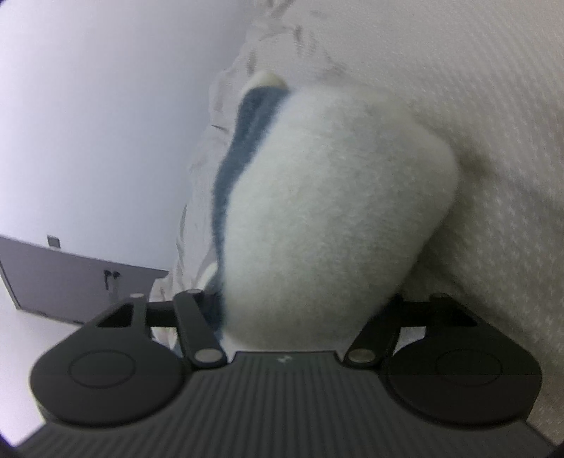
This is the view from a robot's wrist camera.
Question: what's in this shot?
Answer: A dark two-fingered gripper at a soft, pale fuzzy bundle with a blue-grey strip, next to a grey textured fabric surface.

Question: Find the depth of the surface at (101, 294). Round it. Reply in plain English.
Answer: It's 146 cm away.

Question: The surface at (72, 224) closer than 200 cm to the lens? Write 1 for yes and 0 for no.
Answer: 1

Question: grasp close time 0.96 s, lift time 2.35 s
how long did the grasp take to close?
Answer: 0.96 s

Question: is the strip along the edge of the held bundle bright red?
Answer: No, it's blue-grey.

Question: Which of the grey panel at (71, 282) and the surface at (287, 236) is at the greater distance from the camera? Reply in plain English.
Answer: It's the grey panel at (71, 282).

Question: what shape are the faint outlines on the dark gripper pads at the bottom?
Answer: Oval

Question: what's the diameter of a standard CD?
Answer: 120 mm

